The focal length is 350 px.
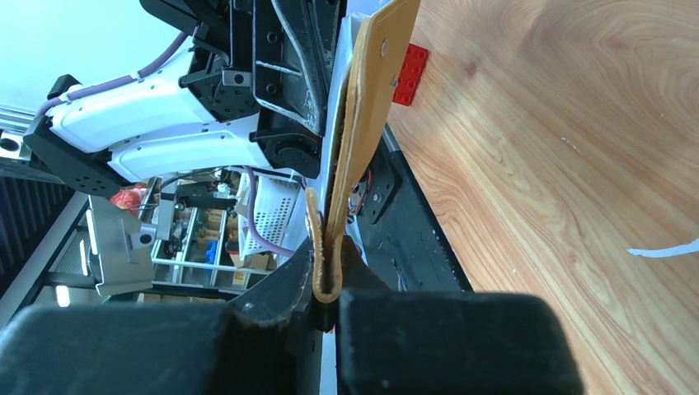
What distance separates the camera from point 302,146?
1.328ft

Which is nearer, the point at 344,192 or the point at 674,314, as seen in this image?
the point at 344,192

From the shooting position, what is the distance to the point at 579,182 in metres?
0.195

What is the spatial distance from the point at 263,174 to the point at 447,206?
59.1cm

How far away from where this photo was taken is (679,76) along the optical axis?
0.159 m

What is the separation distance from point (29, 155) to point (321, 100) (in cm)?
79.0

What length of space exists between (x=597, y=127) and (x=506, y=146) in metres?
0.066

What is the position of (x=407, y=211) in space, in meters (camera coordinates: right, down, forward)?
(0.064, 0.017, 0.368)

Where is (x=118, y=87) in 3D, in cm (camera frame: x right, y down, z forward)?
(-23.5, -11.2, 36.2)

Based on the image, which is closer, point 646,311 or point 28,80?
point 646,311

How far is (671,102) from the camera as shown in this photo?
0.526ft

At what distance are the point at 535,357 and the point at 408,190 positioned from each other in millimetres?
347

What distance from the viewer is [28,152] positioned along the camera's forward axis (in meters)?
0.681

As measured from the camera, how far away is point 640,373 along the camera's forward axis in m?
0.153

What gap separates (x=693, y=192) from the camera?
0.483 ft

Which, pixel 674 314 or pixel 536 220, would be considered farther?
pixel 536 220

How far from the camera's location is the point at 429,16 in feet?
1.325

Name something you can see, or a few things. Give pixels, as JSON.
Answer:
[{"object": "red brick", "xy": [410, 64]}]
